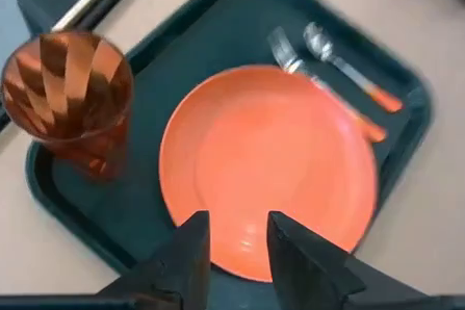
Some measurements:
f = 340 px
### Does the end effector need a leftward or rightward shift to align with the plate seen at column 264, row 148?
Right.

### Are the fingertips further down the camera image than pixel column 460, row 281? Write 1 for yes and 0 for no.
0.

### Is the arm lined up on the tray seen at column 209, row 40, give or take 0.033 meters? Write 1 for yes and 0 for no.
0

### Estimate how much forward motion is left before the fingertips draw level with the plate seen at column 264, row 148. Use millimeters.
312 millimeters.

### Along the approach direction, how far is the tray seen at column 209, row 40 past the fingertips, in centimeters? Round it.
41 centimeters.

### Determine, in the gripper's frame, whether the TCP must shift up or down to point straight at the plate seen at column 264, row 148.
Down.

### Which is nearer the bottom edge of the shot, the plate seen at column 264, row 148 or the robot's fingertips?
The robot's fingertips.

